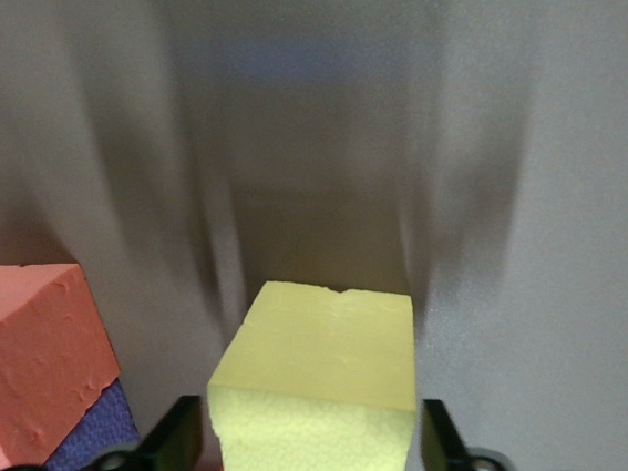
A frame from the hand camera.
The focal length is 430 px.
Query: From this vantage point, how far off is the yellow block?
a. 115 mm
b. 79 mm
c. 243 mm
d. 167 mm
Result: a. 115 mm
Query: For the fingers to point straight at the yellow block, how much horizontal and vertical travel is needed?
a. right 4 mm; down 29 mm
b. right 4 mm; up 29 mm
Result: b. right 4 mm; up 29 mm
